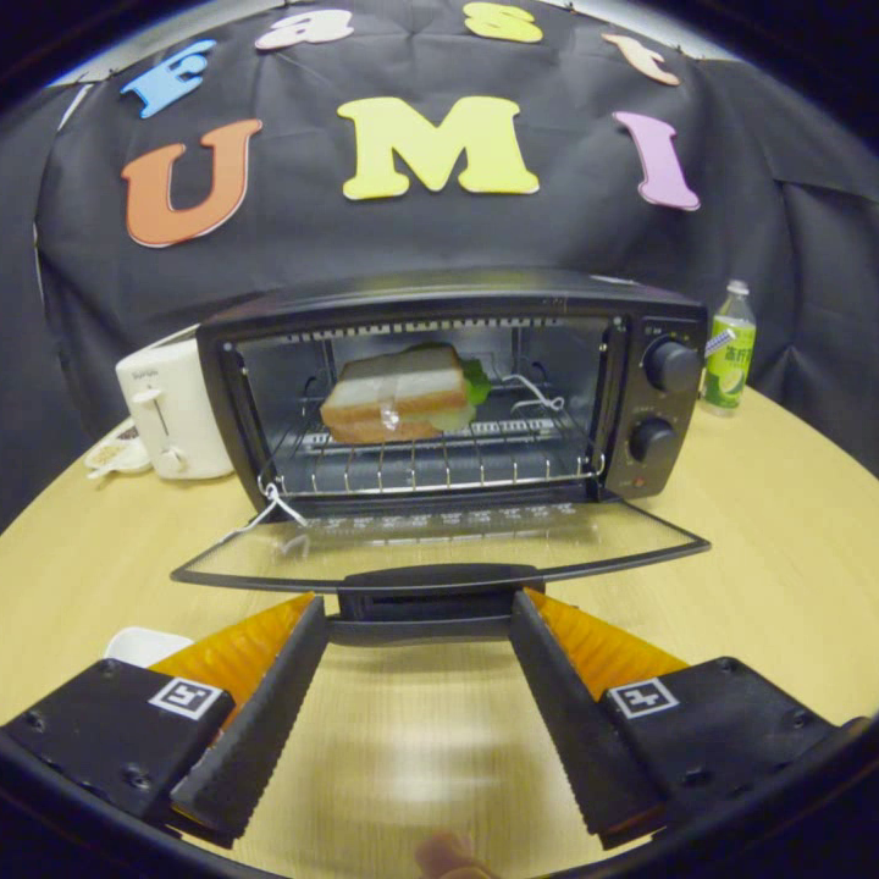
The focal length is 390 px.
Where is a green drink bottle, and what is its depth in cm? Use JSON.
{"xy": [735, 319], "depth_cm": 34.1}
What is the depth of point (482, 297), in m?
0.199
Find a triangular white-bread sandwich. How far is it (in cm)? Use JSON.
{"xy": [398, 394], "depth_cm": 25.9}
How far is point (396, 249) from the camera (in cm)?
58.3
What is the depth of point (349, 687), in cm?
17.7
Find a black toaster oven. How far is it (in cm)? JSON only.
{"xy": [486, 502], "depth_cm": 30.3}
